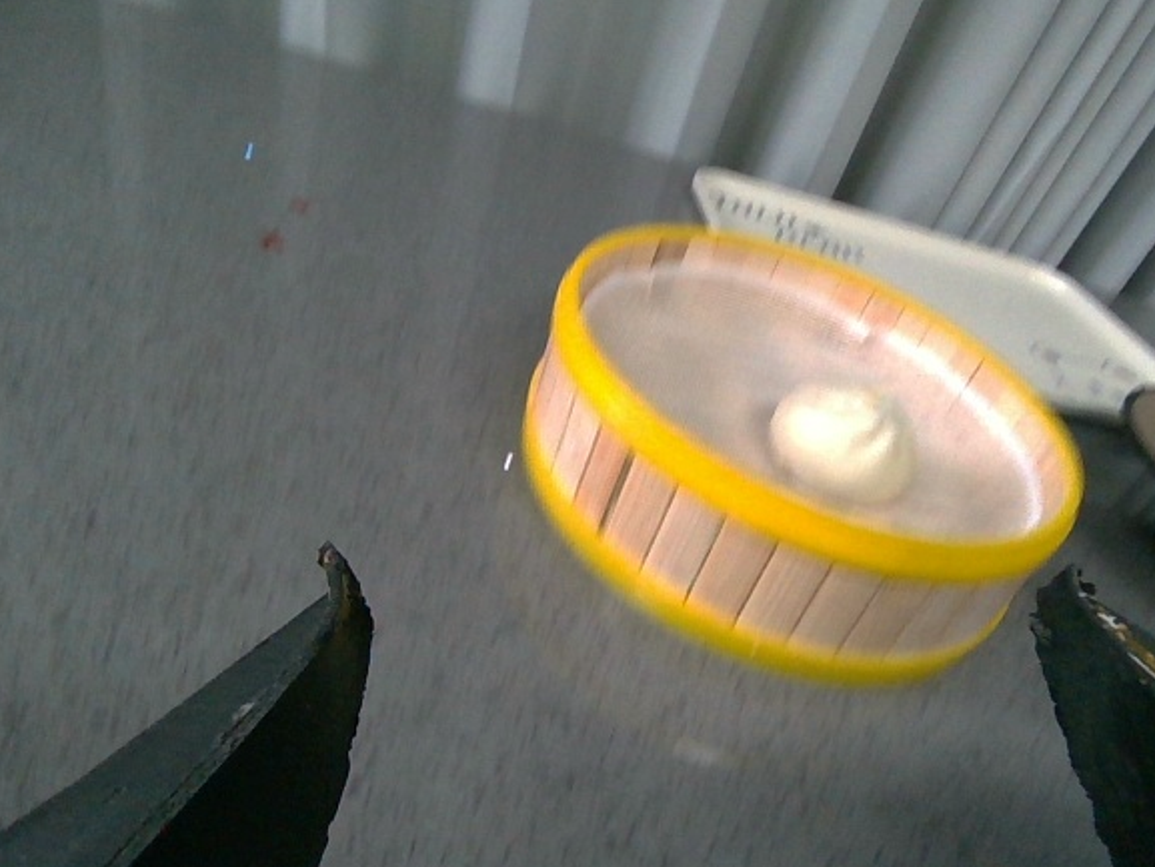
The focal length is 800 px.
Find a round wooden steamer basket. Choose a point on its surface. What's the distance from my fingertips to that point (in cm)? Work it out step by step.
Where the fingertips would meet: at (693, 613), depth ≈ 10.2 cm
Round wooden steamer basket: at (809, 591), depth ≈ 24.8 cm
Ahead = object depth - fingertip depth = 24.8 - 10.2 = 14.6 cm
Right of the fingertips ≈ 4.9 cm
Down from the fingertips ≈ 2.4 cm
Straight-line distance = sqrt(ahead^2 + right^2 + down^2) = sqrt(14.6^2 + 4.9^2 + 2.4^2) = 15.6 cm
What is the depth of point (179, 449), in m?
0.27
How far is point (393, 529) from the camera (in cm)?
26.9
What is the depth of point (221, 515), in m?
0.25
